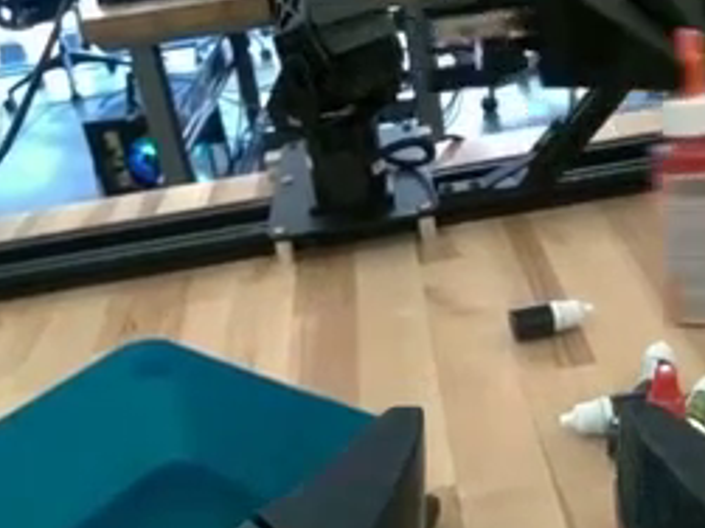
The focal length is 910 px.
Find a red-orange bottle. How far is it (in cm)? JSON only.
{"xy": [697, 167], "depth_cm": 36.0}
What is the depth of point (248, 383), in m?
0.404
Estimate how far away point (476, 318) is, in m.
0.560
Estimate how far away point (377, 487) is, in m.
0.082
